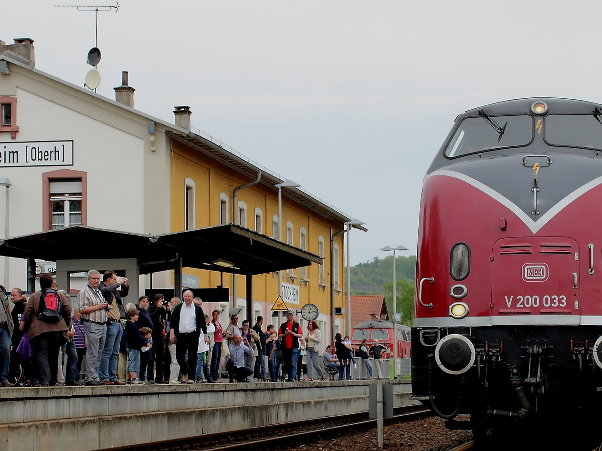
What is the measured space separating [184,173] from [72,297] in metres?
6.22

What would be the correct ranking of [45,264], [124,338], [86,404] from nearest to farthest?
[86,404]
[124,338]
[45,264]

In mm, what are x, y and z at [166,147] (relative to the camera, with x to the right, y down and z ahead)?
(-4014, -2351, 31490)

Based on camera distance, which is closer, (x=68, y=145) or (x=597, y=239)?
(x=597, y=239)

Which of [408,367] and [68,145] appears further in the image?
[408,367]

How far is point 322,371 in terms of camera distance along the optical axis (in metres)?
30.1

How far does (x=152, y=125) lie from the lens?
3128 cm

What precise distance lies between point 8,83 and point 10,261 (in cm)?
560

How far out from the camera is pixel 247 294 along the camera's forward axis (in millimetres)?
22928

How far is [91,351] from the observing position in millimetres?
14991

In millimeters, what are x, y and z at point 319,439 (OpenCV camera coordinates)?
(277, 3284, 16147)

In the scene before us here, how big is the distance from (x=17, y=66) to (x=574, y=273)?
2444cm

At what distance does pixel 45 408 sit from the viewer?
12430mm

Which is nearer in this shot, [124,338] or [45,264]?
[124,338]

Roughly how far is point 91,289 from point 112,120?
17953 millimetres

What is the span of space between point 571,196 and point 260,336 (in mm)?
13206

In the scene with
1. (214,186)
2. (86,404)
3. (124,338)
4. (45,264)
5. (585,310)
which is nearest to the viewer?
(585,310)

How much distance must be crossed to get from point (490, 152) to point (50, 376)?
251 inches

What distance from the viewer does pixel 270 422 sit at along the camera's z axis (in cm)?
2029

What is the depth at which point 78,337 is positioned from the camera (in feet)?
51.2

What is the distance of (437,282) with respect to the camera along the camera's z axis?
39.3 feet

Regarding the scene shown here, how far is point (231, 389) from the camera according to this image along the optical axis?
18768 millimetres

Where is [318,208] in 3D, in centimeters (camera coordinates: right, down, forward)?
(78, -79, 4807)
